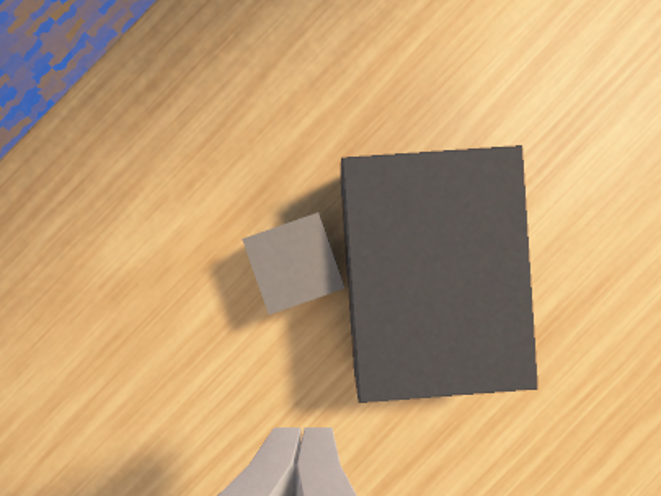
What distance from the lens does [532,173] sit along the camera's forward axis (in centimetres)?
21.5

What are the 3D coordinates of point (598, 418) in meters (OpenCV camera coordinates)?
(0.117, 0.074, 0.214)

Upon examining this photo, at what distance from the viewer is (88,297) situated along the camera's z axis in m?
0.216

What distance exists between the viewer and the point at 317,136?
0.216 meters

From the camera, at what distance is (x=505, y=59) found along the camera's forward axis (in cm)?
21.5

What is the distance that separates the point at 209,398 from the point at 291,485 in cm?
12.7

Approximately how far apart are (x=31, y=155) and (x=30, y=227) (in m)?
0.030

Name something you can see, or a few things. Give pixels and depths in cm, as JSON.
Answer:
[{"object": "block", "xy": [292, 263], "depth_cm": 18.6}, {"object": "box", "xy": [438, 273], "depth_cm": 17.2}]

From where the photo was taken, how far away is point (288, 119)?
8.50 inches

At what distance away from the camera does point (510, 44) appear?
0.215 metres

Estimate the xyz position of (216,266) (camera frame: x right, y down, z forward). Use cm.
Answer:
(-4.9, 0.8, 21.6)

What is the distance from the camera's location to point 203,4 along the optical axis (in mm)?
217

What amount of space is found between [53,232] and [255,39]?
0.388 feet

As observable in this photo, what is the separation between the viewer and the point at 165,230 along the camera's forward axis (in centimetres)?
21.6

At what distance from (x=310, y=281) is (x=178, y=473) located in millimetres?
107
